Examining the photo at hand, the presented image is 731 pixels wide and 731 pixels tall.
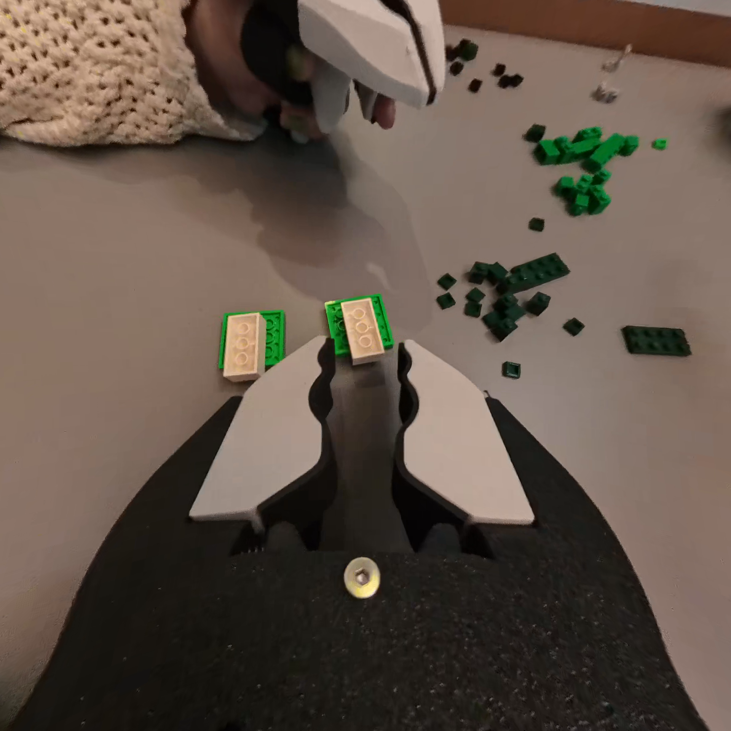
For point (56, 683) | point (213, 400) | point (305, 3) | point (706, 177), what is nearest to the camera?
point (56, 683)

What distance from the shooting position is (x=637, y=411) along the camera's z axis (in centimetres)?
16.0

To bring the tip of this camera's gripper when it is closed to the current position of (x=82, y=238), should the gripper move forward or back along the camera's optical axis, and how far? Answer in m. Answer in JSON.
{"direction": "forward", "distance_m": 0.045}

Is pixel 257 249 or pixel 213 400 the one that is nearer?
pixel 213 400

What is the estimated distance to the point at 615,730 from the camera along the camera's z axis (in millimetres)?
36

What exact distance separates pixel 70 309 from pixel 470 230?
0.793 feet

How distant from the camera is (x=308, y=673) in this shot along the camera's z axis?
0.04m

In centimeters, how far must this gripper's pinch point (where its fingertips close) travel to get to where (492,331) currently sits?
7.8

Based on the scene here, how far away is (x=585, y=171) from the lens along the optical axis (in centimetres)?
22.5

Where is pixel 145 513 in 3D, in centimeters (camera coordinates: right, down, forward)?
(-4.4, 3.0, 6.2)

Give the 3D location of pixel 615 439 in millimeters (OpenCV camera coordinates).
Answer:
(126, 37, 154)

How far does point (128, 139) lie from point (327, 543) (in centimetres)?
28.5

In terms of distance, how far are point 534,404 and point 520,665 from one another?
5.44 inches

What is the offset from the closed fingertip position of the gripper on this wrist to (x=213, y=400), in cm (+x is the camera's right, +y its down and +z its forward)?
(-7.7, 2.7, 1.2)

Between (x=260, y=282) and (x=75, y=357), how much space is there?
0.336 ft

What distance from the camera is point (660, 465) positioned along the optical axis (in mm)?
150

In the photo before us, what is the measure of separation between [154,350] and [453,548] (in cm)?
17.3

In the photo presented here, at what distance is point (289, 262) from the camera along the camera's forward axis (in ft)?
0.62

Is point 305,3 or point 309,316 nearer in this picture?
point 305,3

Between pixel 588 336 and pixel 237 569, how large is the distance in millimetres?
201

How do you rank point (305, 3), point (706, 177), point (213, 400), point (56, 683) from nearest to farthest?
point (56, 683), point (305, 3), point (213, 400), point (706, 177)

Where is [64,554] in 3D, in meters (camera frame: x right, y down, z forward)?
(-0.126, 0.080, 0.129)

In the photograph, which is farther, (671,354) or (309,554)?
(671,354)

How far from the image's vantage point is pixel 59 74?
18.6 centimetres

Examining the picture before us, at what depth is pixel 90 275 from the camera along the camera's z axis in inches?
7.04

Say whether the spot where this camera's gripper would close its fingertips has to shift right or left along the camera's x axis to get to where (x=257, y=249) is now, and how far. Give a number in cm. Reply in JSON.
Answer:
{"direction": "left", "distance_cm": 6.7}

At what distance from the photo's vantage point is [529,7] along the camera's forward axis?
274 millimetres
